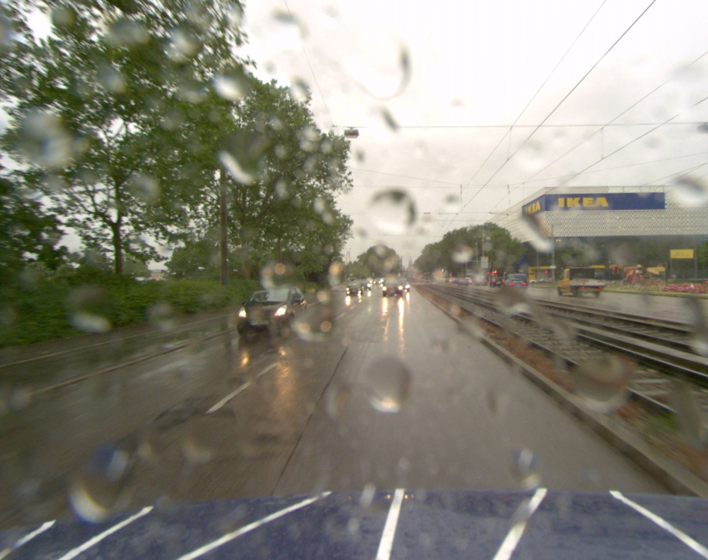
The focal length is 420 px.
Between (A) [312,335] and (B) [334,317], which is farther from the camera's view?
(B) [334,317]

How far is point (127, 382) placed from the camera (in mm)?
8076

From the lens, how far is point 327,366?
27.1 ft

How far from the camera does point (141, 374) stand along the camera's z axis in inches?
348

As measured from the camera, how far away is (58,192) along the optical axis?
16.9m

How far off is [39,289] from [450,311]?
1495 cm

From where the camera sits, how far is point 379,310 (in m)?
21.5

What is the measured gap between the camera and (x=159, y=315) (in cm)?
1821

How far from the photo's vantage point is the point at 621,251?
51703mm

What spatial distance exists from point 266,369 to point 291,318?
14.8ft

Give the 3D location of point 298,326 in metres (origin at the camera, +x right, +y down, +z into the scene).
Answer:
(-1.53, 1.38, 12.76)

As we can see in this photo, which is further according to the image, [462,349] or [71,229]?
[71,229]

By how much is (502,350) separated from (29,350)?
11.8m

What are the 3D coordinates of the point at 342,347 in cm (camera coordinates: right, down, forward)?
(-21, 166, 1043)

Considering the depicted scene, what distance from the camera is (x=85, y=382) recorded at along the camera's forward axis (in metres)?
8.15

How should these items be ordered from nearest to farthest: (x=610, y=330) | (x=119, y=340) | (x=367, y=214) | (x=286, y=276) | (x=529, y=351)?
(x=529, y=351)
(x=610, y=330)
(x=119, y=340)
(x=367, y=214)
(x=286, y=276)

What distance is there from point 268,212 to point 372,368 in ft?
105

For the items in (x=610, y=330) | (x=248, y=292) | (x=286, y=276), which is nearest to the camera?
(x=610, y=330)

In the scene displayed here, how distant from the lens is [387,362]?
8.13 meters

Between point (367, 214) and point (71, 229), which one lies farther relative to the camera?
point (367, 214)

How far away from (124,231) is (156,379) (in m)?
15.4

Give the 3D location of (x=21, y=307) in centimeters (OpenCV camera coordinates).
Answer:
(-878, 73, 1242)

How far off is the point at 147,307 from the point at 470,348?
13047 mm
